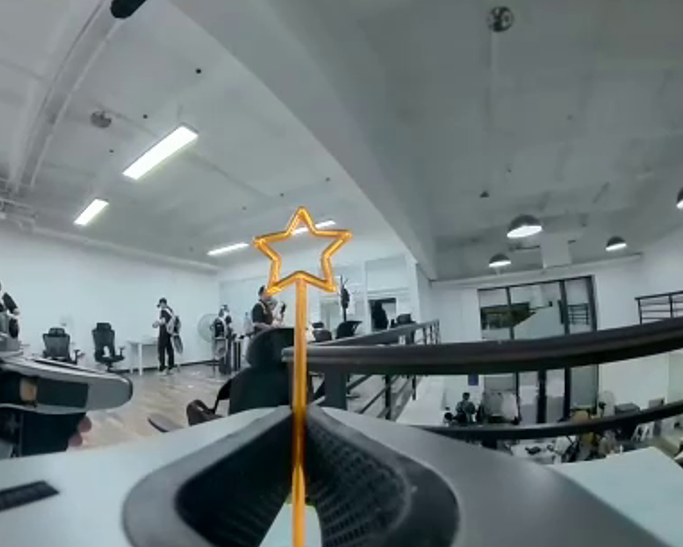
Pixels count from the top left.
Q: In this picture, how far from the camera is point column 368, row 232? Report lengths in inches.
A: ~230.9 in.
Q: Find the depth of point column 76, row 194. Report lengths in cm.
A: ~353.7 cm.
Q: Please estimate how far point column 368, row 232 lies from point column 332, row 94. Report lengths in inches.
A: ~182.8 in.
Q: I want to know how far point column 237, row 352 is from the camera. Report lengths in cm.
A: ~562.5 cm.
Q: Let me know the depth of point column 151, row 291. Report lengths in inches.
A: ~205.5 in.
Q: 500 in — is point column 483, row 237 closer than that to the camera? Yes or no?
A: Yes.
